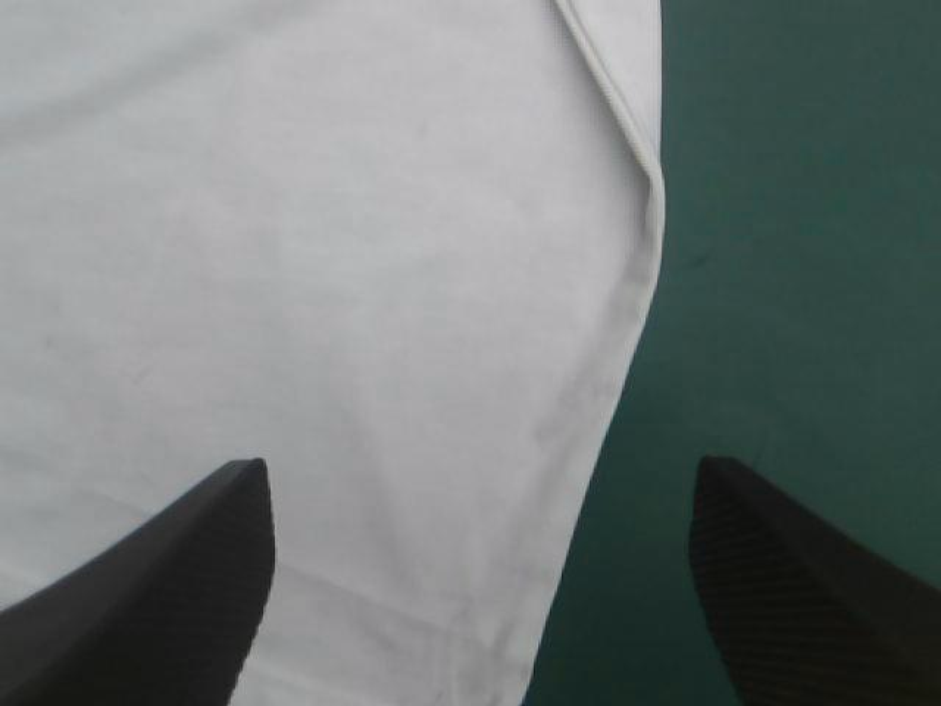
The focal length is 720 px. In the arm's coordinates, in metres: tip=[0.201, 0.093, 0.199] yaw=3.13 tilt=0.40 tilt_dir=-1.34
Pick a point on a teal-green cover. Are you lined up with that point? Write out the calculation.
Teal-green cover: at (788, 356)
Where the gripper would land: (507, 425)
Error right in the picture: about 0.091 m
Error up in the picture: about 0.025 m
Picture right, in the arm's axes = (cos(yaw), sin(yaw)) = (cos(3.13), sin(3.13)) = (-1.000, 0.012)
Picture up, in the arm's axes = (-sin(yaw), cos(yaw)) = (-0.012, -1.000)
Move = error right * picture right + error up * picture up = 0.091 * (-1.000, 0.012) + 0.025 * (-0.012, -1.000) = (-0.091, -0.024) m
Goal = tip + move = (0.201, 0.093) + (-0.091, -0.024) = (0.110, 0.069) m
Length of the move = sqrt((-0.091)^2 + (-0.024)^2) = 0.094 m
Lined up (within 0.02 m)? 0.094 >= 0.02, so no
